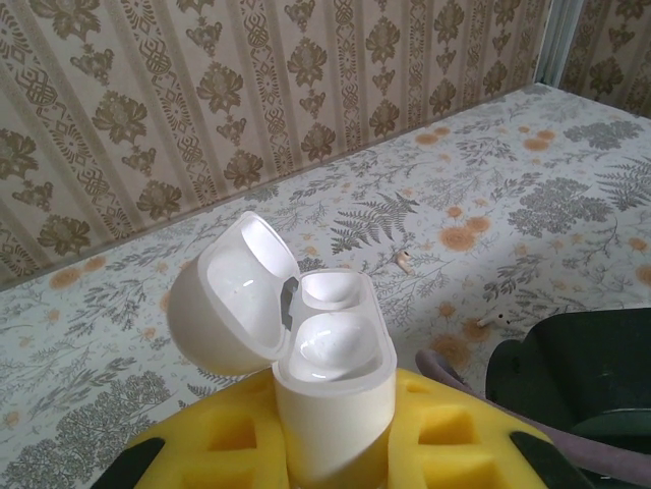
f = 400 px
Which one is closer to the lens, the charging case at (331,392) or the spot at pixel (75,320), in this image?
the charging case at (331,392)

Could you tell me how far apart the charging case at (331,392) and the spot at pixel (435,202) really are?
0.552 meters

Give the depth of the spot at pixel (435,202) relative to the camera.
0.582 meters

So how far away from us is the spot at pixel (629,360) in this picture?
0.124 meters

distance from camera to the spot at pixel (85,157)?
0.537 meters

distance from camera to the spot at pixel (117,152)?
0.553 meters

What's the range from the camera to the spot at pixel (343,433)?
0.061 meters

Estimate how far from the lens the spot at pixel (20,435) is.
0.383 meters

